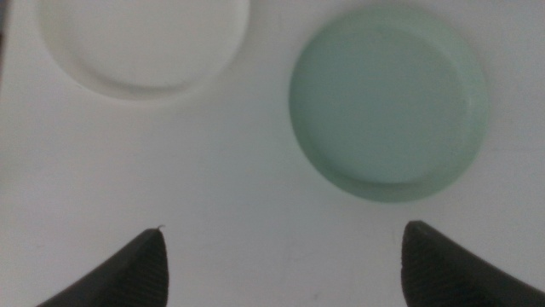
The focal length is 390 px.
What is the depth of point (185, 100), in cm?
35.3
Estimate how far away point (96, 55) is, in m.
0.349
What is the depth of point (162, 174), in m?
0.342
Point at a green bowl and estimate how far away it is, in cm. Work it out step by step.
Pixel: (387, 101)
Edges: (289, 106), (487, 100)
Apparent size = sqrt((487 - 289)**2 + (106 - 100)**2) = 198 px
True size ~ 18.9 cm
Depth = focal length * true size / apparent size = 390 * 18.9 / 198 = 37.2 cm
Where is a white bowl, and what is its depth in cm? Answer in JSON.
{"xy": [140, 43], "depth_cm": 35.5}
